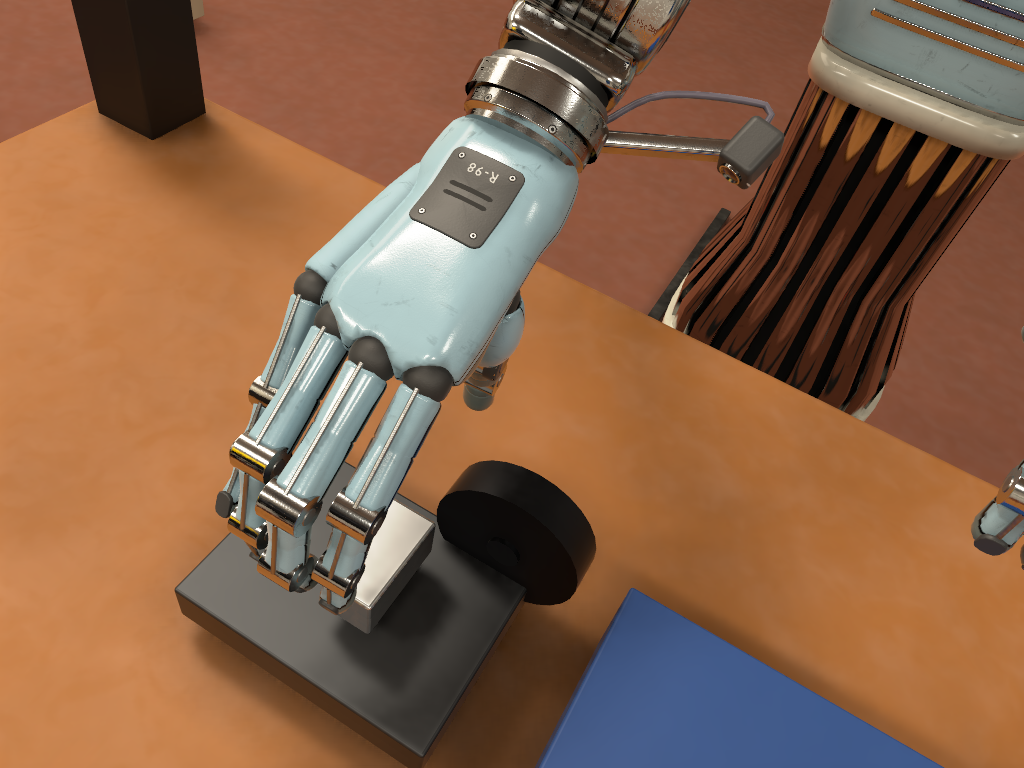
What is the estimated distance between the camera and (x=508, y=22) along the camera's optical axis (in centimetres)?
33.0

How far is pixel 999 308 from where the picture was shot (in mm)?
2265

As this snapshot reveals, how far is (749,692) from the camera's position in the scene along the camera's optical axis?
0.410m

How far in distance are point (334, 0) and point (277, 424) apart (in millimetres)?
2968

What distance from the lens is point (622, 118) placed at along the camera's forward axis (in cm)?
263.3

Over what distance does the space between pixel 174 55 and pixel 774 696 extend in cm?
71.4

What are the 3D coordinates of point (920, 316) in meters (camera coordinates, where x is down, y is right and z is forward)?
(-0.186, 1.124, 2.179)

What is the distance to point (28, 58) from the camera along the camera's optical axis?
230.5 cm

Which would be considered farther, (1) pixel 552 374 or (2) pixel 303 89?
(2) pixel 303 89

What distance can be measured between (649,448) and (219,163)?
478 mm

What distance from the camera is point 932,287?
228.0cm

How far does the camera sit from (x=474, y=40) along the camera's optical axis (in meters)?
2.830

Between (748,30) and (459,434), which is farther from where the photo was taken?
(748,30)

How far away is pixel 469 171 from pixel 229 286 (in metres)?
0.380

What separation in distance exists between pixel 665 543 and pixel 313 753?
0.259m

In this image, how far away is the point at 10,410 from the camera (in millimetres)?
530

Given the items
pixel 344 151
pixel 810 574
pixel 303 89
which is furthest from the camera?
pixel 303 89

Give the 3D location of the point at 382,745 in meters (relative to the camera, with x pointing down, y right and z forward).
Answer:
(0.185, -0.066, 0.407)

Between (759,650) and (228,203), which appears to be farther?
(228,203)

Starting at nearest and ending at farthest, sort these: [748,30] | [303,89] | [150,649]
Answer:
[150,649], [303,89], [748,30]

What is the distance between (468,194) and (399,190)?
33 millimetres

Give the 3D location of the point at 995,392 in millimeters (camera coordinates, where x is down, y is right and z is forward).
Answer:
(22, 1232, 2019)

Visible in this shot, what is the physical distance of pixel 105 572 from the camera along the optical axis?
46.8 centimetres
